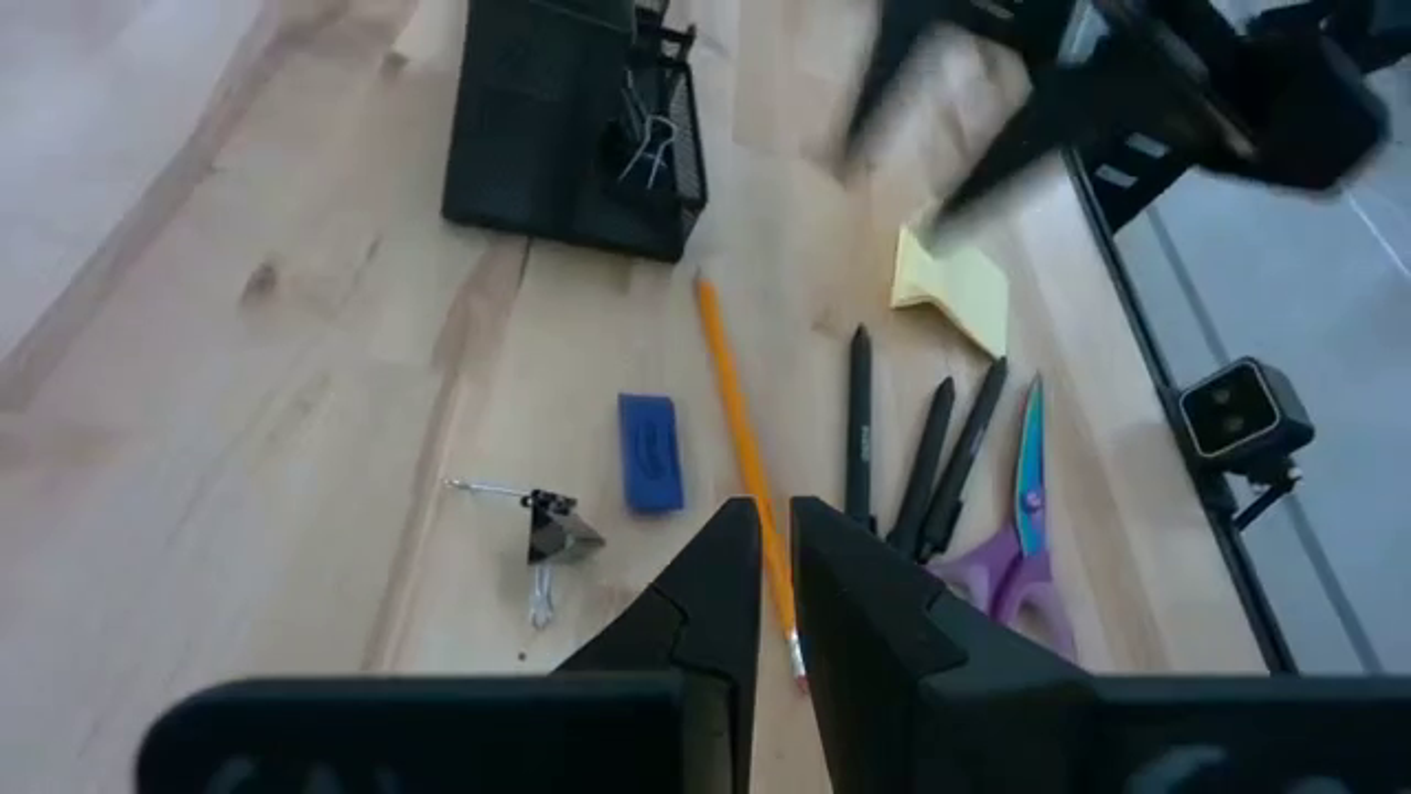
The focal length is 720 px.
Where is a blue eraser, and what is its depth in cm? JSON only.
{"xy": [651, 451], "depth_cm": 26.3}
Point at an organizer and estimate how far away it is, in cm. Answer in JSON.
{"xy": [561, 122], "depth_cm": 33.5}
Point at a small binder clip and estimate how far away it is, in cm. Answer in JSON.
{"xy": [547, 530], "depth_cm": 21.3}
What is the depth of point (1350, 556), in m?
1.752
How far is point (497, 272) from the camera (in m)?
0.290
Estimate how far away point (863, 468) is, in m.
0.296
